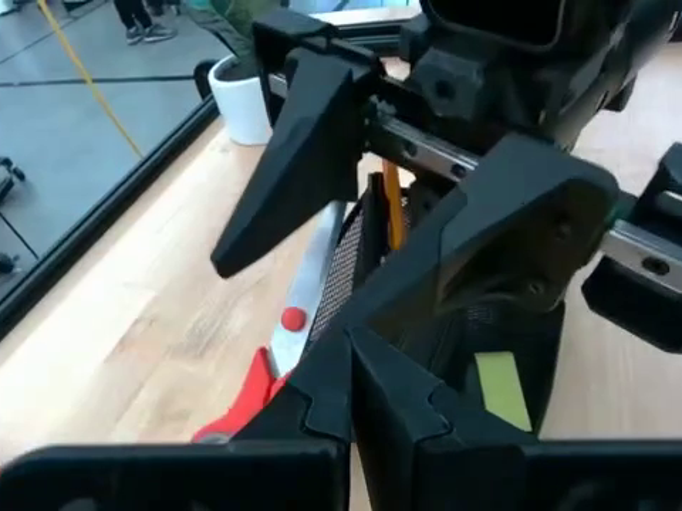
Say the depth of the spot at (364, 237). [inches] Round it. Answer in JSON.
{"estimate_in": 9}

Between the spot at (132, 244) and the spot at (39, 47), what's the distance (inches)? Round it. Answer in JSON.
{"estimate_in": 195}

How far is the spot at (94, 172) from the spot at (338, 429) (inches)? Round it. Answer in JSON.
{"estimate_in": 103}

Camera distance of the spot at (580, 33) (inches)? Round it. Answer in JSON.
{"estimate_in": 5}

